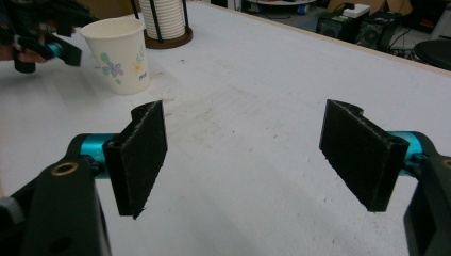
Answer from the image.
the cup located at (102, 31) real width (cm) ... 5.9
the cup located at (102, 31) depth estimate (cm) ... 29.5
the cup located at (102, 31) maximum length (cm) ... 9.8
